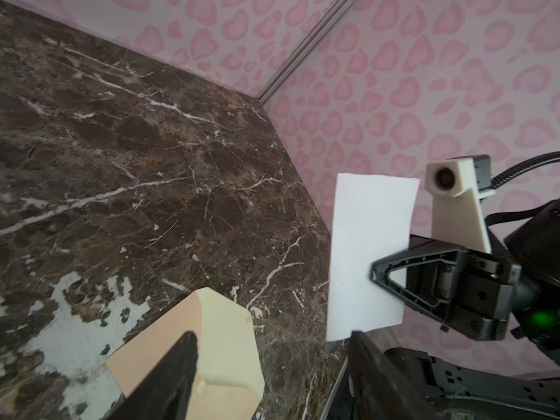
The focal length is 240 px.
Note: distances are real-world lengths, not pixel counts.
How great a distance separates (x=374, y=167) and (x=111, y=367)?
0.706 meters

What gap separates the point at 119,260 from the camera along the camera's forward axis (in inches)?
10.61

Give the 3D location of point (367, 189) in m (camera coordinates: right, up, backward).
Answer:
(0.071, 0.015, -0.195)

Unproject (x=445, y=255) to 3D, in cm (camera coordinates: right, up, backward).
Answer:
(14.7, -3.8, -21.6)

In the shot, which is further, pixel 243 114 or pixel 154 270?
pixel 243 114

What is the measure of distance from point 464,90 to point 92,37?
79.1cm

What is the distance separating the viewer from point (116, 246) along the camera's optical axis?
0.897 ft

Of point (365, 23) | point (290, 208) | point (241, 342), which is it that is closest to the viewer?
point (241, 342)

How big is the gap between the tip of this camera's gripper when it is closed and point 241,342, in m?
0.276

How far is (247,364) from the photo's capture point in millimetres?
325

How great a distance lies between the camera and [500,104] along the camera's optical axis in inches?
21.98

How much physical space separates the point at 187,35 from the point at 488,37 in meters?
0.683

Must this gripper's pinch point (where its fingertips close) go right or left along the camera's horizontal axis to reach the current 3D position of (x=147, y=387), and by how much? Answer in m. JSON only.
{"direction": "left", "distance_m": 0.033}

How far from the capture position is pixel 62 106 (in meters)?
0.300

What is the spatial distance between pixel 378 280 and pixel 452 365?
0.348 meters

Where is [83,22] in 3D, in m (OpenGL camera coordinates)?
(-0.343, 0.307, -0.397)

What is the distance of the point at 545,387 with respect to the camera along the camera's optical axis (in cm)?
38.4

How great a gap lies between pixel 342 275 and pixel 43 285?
27.3cm

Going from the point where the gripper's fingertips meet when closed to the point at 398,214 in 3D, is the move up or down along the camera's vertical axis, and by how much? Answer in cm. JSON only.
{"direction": "up", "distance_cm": 4.7}

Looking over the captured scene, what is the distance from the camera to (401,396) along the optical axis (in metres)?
0.062

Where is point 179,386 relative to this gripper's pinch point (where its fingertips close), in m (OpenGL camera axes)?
(-0.029, -0.003, 0.019)

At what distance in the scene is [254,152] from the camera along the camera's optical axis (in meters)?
0.613

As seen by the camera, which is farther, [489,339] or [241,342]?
[241,342]

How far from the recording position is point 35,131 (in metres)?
0.263

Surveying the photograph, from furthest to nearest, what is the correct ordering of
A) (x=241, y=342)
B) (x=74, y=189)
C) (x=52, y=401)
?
(x=241, y=342), (x=74, y=189), (x=52, y=401)

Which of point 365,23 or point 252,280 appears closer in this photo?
point 252,280

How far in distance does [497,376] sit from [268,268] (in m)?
0.410
